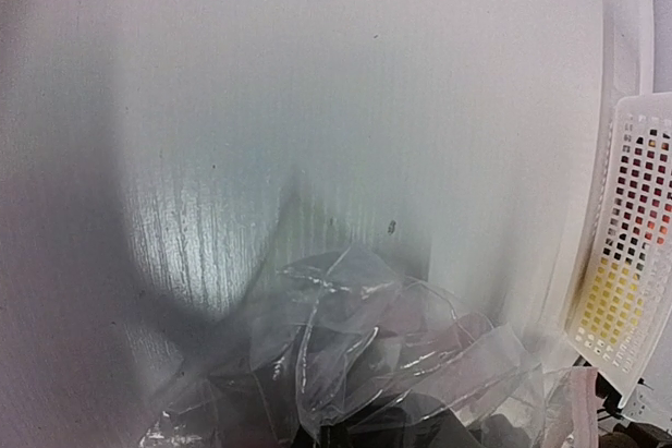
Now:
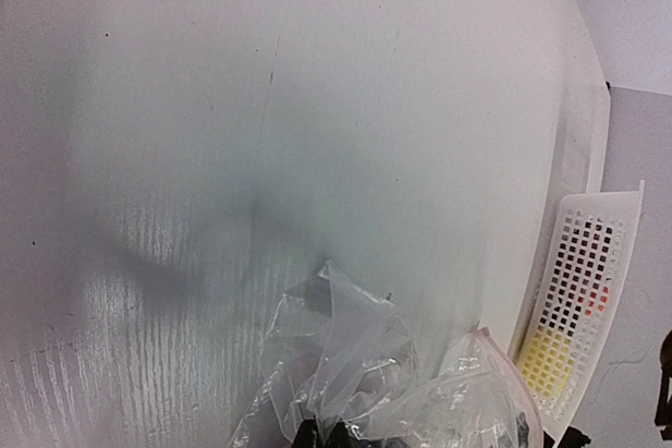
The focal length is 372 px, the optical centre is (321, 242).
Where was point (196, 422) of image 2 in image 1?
[92, 439]
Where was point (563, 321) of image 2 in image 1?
[631, 251]
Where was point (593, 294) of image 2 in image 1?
[665, 218]
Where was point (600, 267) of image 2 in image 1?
out of view
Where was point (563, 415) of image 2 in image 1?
[633, 367]
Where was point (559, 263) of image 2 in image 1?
[622, 180]
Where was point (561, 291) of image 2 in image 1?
[626, 215]
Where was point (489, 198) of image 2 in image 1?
[533, 85]
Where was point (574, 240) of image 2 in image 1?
[638, 151]
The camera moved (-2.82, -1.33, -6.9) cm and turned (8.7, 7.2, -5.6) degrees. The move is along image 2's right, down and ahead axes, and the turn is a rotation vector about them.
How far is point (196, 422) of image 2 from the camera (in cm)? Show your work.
Same point in image 1: (92, 439)
Lens distortion: too large to triangulate
Estimated depth ≈ 13.1 cm
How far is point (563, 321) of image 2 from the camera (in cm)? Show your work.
Same point in image 1: (631, 251)
Lens distortion: too large to triangulate
Estimated depth ≈ 37.3 cm
